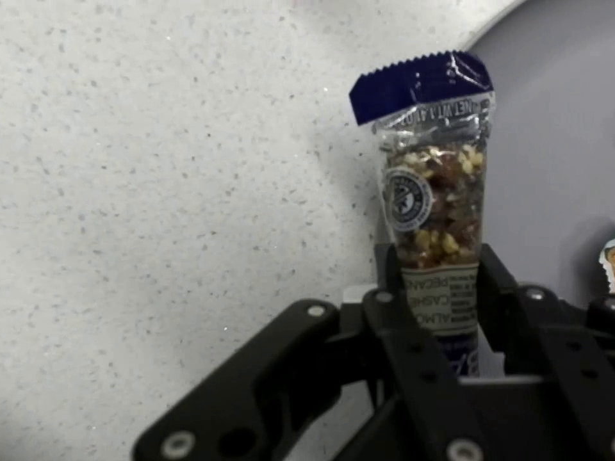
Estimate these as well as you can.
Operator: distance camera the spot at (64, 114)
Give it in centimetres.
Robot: 21.9
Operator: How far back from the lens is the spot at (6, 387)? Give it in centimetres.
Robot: 25.3
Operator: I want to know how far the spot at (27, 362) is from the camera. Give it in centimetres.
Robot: 24.9
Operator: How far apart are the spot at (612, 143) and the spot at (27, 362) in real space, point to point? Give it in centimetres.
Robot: 30.2
